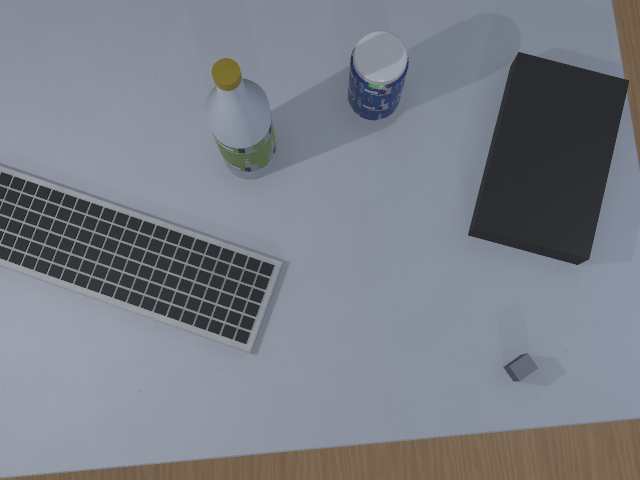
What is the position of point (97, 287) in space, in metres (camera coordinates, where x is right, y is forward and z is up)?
(-0.296, 1.125, -0.063)

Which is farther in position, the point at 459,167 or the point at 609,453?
the point at 609,453

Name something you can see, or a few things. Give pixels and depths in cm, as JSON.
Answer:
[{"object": "block", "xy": [520, 367], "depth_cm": 108.4}, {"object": "jar", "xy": [377, 74], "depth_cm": 104.0}]

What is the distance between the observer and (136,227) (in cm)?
114.0

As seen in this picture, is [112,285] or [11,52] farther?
[11,52]

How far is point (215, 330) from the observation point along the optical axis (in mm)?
1114

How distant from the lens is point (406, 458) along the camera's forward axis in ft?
5.723

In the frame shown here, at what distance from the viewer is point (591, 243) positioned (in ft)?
3.598

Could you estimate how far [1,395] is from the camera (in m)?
1.117

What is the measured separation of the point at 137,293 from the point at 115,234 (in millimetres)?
86

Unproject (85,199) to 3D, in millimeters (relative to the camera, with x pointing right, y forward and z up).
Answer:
(-319, 1150, 55)

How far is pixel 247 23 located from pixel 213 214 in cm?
28.3

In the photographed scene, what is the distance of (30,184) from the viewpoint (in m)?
1.151

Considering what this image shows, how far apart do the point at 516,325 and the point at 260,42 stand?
1.747ft

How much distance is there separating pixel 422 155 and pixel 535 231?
0.189m

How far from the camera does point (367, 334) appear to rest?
112.9 centimetres

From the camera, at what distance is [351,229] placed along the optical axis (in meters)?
1.155

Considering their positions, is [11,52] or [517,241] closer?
[517,241]
